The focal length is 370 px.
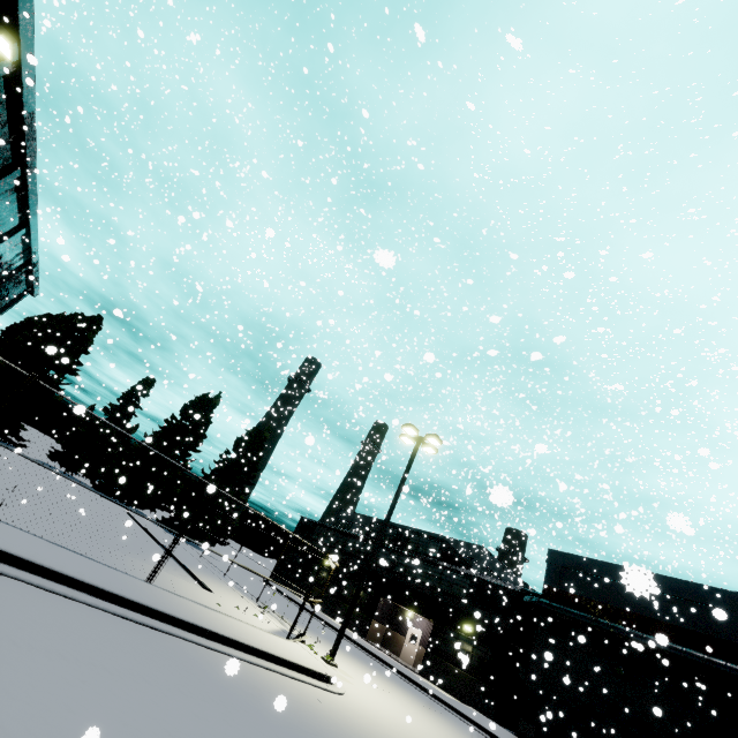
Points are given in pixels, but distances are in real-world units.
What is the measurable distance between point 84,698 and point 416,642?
3303 cm

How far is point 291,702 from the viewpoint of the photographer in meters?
8.16

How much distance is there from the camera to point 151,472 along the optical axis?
114 feet

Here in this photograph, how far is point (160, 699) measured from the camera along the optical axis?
544 centimetres

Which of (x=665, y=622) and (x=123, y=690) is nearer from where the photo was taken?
(x=123, y=690)

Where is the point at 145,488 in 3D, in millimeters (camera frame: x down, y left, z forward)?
(11492, 21485, 35531)

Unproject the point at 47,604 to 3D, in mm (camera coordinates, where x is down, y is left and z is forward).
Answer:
(4149, 5650, 6492)

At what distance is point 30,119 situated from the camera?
21.1m

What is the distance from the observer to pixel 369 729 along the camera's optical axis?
30.5 ft

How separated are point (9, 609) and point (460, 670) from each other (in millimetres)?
28841

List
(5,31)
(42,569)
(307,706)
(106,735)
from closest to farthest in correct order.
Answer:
(106,735)
(42,569)
(307,706)
(5,31)

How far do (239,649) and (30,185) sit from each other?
3389cm

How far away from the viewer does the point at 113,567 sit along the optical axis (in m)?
9.97

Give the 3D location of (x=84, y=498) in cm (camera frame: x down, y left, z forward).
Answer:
(828, 1814, 2355)

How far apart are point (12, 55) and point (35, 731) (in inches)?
612

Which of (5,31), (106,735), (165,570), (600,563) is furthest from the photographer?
(600,563)

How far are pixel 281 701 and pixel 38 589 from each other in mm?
5439

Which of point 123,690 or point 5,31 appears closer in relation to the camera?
point 123,690

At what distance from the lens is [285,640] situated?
12.8 metres

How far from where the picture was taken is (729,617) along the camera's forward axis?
63.7 feet

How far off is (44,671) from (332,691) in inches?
345

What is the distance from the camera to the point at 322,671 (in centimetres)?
1104

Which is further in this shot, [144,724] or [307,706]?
[307,706]
